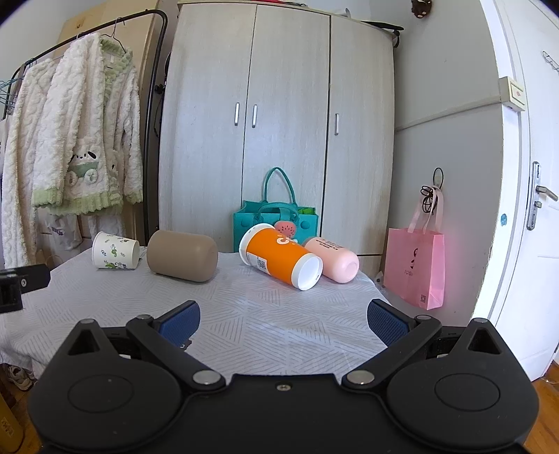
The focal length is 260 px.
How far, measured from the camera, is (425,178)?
0.924 meters

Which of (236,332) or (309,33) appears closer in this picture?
(236,332)

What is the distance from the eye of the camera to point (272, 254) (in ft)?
1.376

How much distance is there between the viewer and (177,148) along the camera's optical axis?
0.942 m

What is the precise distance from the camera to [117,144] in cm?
78.4

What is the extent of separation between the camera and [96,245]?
1.215 feet

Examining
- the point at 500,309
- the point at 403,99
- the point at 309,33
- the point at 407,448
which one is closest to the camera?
the point at 407,448

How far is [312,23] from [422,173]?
85.0 centimetres

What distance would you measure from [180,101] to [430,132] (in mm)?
1026

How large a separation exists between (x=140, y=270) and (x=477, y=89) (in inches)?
41.10

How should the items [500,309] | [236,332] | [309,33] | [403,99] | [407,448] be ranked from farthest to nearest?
[403,99]
[309,33]
[500,309]
[236,332]
[407,448]

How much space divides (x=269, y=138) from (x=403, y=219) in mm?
697

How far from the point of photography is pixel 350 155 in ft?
3.566

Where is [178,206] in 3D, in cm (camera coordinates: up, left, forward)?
(15.0, 43.1, 100.4)

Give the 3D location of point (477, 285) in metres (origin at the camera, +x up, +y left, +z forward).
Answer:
(-0.127, -0.590, 0.619)

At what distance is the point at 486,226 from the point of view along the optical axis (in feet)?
1.938

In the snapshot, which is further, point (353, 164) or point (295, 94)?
point (353, 164)

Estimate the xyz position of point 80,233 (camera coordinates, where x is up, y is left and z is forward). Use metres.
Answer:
(0.053, 1.054, 1.054)

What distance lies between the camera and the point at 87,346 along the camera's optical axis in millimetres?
66

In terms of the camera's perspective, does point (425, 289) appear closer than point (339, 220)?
Yes

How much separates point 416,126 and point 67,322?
1.282m

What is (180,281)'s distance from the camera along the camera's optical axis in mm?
394

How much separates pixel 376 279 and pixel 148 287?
1.074m
